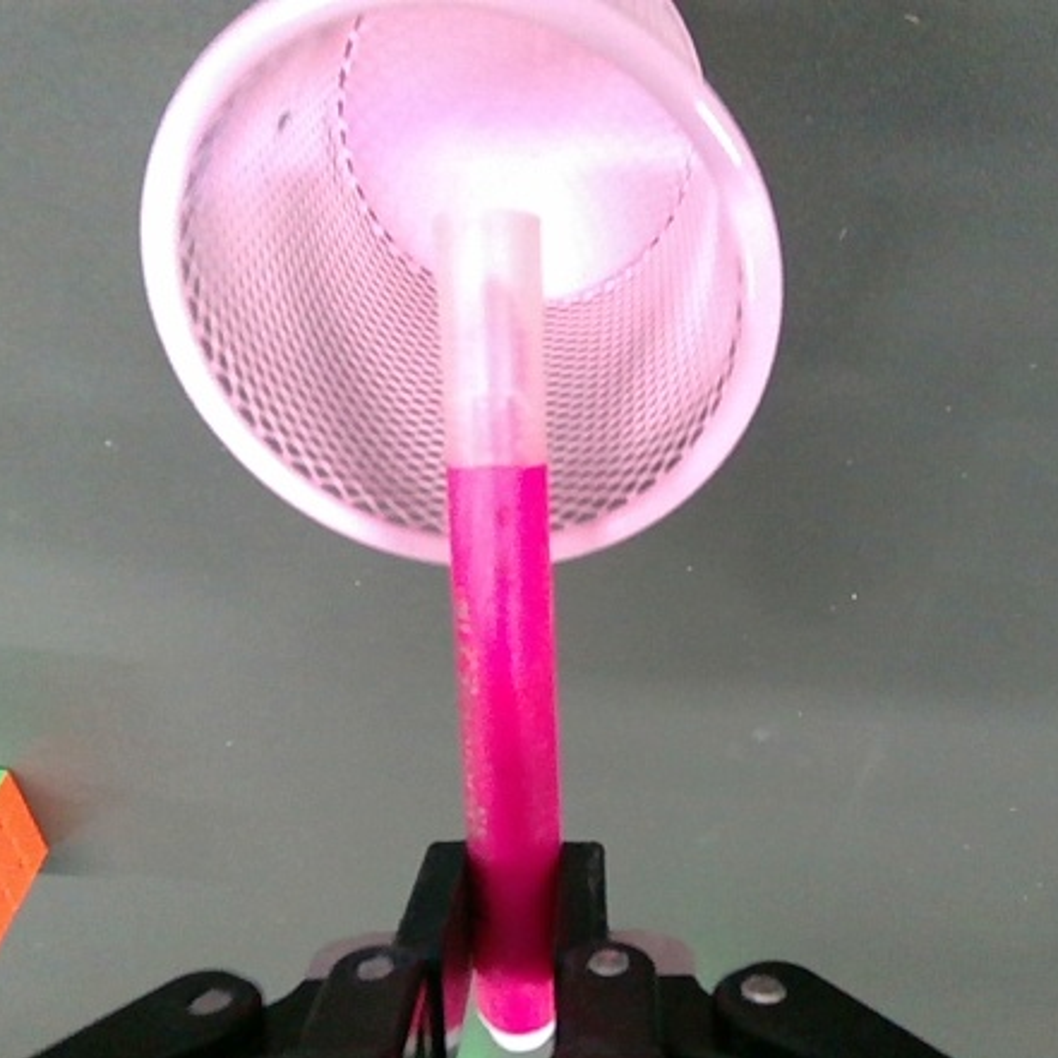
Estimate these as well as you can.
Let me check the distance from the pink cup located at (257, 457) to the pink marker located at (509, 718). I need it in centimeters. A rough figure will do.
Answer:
6 cm
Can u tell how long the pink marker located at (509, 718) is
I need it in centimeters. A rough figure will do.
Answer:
13 cm
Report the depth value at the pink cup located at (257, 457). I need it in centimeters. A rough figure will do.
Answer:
15 cm
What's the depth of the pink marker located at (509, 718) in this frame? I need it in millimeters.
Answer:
143 mm
